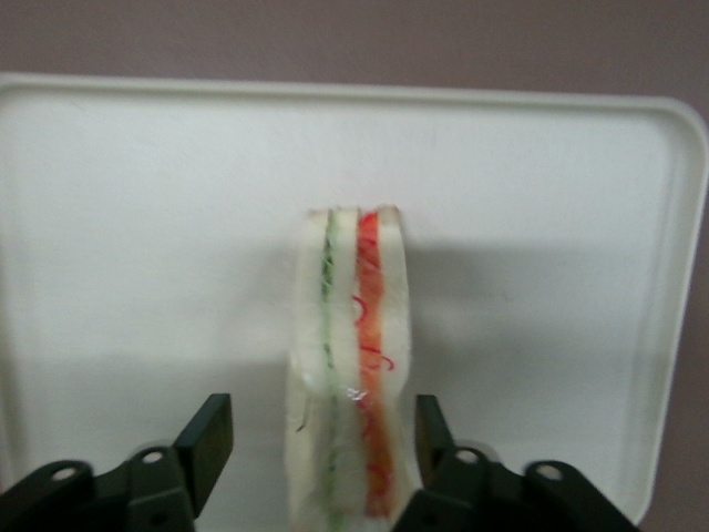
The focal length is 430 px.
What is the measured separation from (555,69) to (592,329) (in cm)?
14.4

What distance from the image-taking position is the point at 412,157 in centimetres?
22.2

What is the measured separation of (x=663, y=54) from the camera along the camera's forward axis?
0.220 m

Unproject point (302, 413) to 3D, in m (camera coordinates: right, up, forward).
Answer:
(-0.023, -0.060, 0.182)

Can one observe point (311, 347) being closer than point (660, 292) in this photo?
Yes

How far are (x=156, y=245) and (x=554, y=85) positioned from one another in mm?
222

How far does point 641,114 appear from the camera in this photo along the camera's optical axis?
0.225m

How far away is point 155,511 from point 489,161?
20.7cm

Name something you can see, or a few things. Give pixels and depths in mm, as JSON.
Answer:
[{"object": "red-and-green-layered sandwich", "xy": [352, 377], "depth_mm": 178}, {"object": "tray", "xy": [133, 222], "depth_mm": 220}]

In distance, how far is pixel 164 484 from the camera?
9.9cm

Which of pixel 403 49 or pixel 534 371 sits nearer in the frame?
pixel 403 49

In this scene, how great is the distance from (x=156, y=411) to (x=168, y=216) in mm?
111

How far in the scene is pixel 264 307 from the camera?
233 millimetres

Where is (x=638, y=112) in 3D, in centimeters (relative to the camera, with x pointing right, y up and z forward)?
(14.8, 8.4, 22.5)

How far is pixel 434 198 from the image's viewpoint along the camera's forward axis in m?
0.227

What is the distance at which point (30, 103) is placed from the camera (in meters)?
0.206

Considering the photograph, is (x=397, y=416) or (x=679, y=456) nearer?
(x=397, y=416)

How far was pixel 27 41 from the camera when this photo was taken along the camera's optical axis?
0.662 feet
